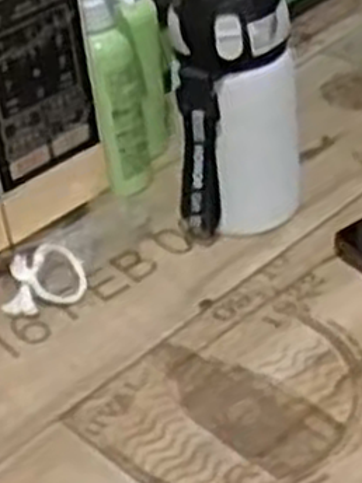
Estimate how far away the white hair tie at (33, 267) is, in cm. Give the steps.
Edge pixels: (9, 273), (86, 273)
Real size ≈ 4.6 cm
Size in pixels = 86 - 9 = 77 px
Focal length ≈ 1050 px
Distance from the camera = focal length × real size / size in pixels = 1050 × 4.6 / 77 = 62.7 cm
